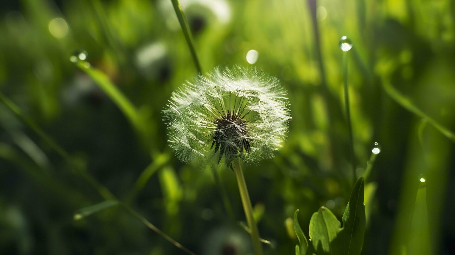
**Question:** For the white dandelion puff at pixel (227, 117) and the curved grass blade at pixel (114, 95), whose distance to the camera is larger?
**Answer:** curved grass blade

**Question:** Determine the length of the dark center of dandelion. Use m. Leave out the unit.
**Answer:** 0.018

**Question:** How wide is the curved grass blade at pixel (114, 95) where the fingers would close on it in m? Leave out the unit.
**Answer:** 0.006

**Question:** Range to the blade of grass with dew at pixel (348, 113) in m? Leave out the unit.
**Answer:** 0.180

**Question:** For a two-finger grasp, how wide is the dark center of dandelion in m? Leave out the unit.
**Answer:** 0.011

**Question:** open gripper how much for the white dandelion puff at pixel (227, 117) in m? Leave out the unit.
**Answer:** 0.044

**Question:** How far away does the dark center of dandelion sit from the point where this was shot in m? Leave out the unit.
**Answer:** 0.157

